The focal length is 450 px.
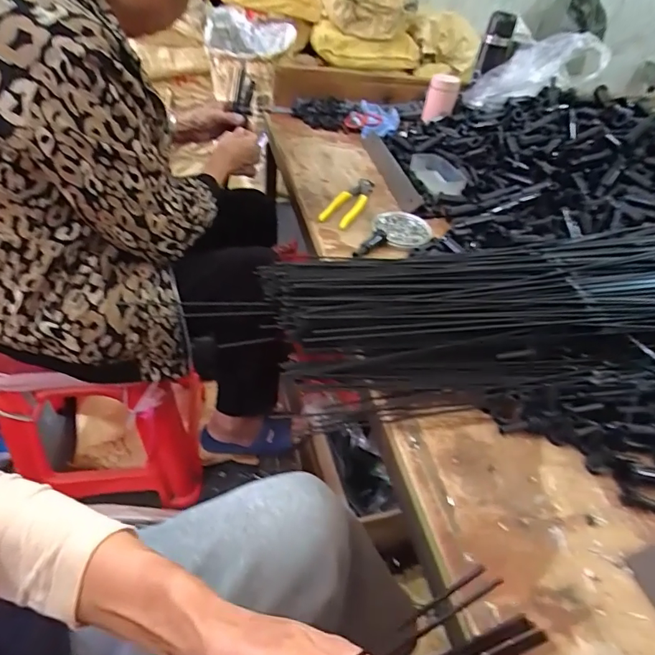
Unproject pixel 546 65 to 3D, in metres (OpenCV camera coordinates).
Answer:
(0.468, -0.559, 0.961)

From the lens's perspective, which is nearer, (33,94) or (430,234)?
(33,94)

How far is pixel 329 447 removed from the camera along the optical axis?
1.019 meters

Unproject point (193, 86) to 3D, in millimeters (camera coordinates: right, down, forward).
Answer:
(-586, -1059, 1977)

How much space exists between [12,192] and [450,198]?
663 mm

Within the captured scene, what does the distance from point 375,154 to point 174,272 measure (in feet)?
1.537

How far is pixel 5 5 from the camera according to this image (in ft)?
1.586

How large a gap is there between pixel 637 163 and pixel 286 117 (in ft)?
2.266

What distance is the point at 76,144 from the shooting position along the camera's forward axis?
547 mm

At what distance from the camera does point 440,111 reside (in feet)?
3.544

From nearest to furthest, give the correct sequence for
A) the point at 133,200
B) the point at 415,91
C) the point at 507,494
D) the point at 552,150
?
the point at 507,494 < the point at 133,200 < the point at 552,150 < the point at 415,91

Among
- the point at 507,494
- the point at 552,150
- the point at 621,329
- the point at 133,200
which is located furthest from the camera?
the point at 552,150

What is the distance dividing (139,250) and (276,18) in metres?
1.777

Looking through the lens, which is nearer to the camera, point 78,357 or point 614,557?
point 614,557

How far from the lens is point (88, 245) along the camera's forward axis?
67.3cm

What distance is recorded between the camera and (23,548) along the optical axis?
0.314 m

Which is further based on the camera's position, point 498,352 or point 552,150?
point 552,150

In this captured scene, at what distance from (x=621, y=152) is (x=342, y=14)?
153.7cm

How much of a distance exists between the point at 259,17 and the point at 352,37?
432 millimetres

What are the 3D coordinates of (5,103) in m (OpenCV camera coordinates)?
(-0.370, -0.258, 0.517)

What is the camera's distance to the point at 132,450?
114.0 cm

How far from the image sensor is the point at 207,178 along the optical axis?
2.622ft

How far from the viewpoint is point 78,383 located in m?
0.803
